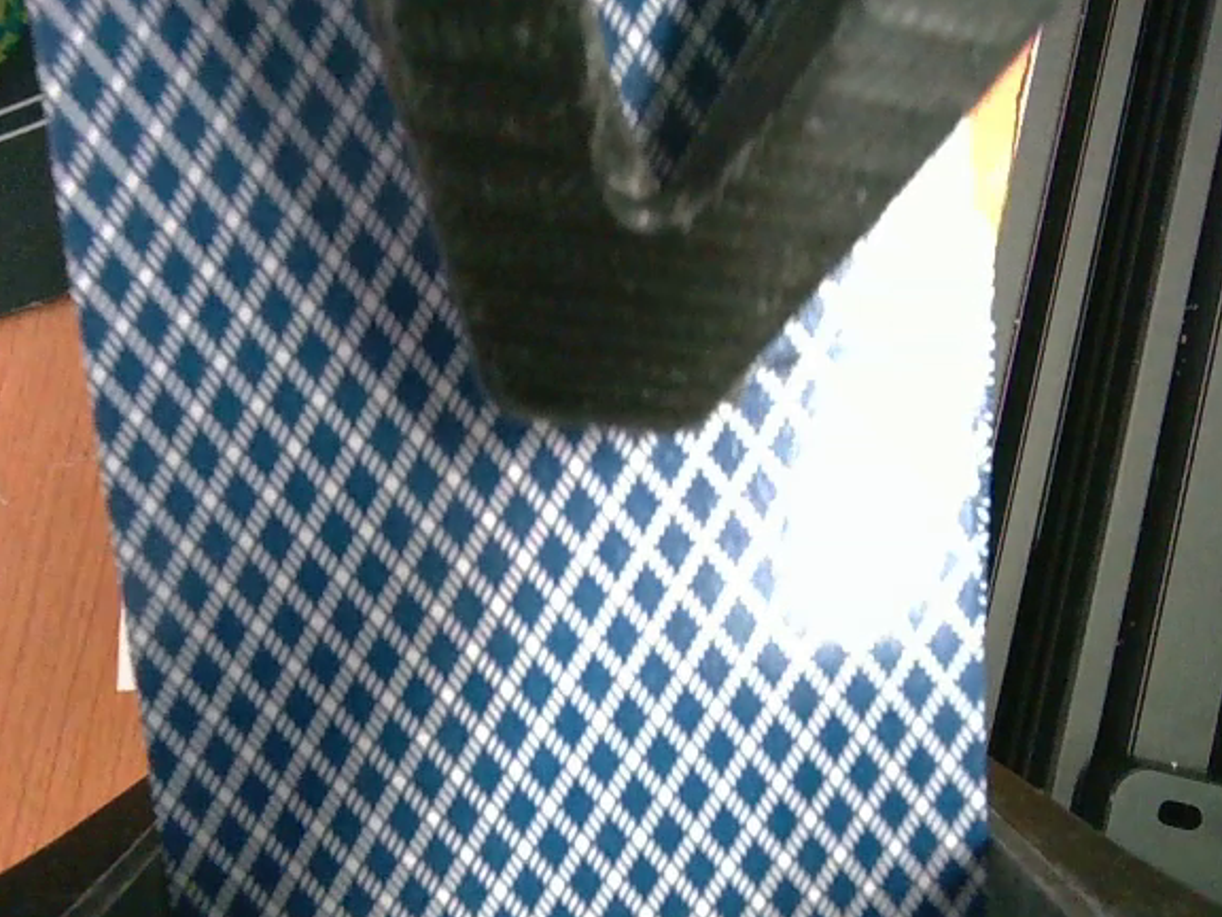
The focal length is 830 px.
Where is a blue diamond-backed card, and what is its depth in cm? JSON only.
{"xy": [499, 686], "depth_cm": 6.3}
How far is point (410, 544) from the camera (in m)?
0.062
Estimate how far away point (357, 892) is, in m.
0.065
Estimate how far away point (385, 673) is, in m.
0.063
